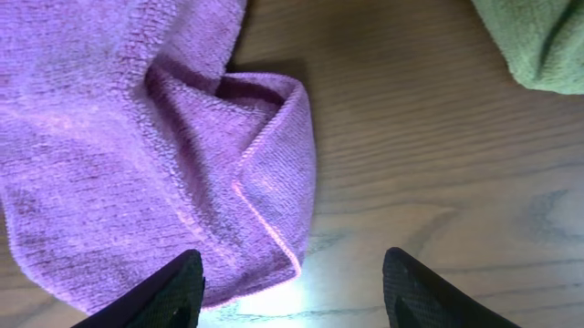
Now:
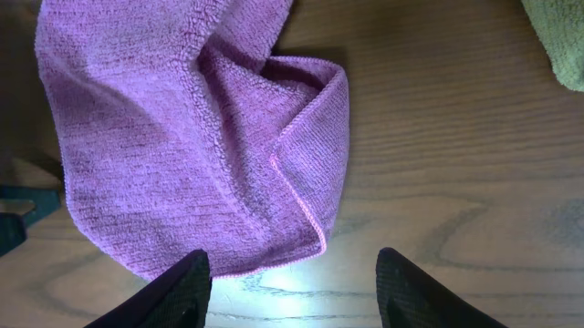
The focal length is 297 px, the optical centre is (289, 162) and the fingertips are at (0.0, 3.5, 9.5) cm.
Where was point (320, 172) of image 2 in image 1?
[286, 194]
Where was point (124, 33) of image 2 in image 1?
[59, 59]
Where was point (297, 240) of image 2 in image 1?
[271, 263]
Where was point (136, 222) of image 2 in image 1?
[95, 262]
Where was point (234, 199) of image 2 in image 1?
[199, 228]
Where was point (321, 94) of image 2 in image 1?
[281, 112]
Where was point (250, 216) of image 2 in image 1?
[218, 244]
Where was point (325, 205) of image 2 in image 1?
[295, 228]
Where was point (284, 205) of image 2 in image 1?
[254, 228]
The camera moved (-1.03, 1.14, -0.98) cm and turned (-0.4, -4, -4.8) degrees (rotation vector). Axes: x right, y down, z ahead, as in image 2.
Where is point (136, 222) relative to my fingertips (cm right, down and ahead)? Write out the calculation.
Same point in image 1: (95, 262)
Lens distortion: small, but the point shifts too little to triangulate reliably
Depth ≈ 22.8 cm
Right of the camera = (x - centre x) × depth / focal length = (136 - 289) × 22.8 / 297 = -11.7 cm
Down from the camera = (y - centre y) × depth / focal length = (222 - 162) × 22.8 / 297 = 4.6 cm
From the fingertips = (right, down, depth) - fingertips = (-11.7, 4.6, 22.8) - (0.0, 3.5, 9.5) = (-11.7, 1.1, 13.3) cm
Between the fingers? no
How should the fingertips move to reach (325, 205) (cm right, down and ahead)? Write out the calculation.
Same point in image 1: (295, 228)
Lens distortion: small
Corrected for the turn = (295, 228) rotated by (0.4, 4, 4.8) degrees = (310, 227)
Disparity in y = 227 - 205 = 22 px
Pixels from centre = 227 - 162 = 65 px
Depth = (focal length × move down - pixels from centre × move ahead) / disparity = (297 × 1.14 - 65 × (-0.98)) / 22 = (338.58 - (-63.7)) / 22 = 402.28 / 22 = 18.3 cm
Right of the camera = (x - centre x) × depth / focal length = (325 - 289) × 18.3 / 297 = 2.2 cm
Down from the camera = (y - centre y) × depth / focal length = (205 - 162) × 18.3 / 297 = 2.6 cm
From the fingertips = (right, down, depth) - fingertips = (2.2, 2.6, 18.3) - (0.0, 3.5, 9.5) = (2.2, -0.9, 8.8) cm
Between the fingers? no
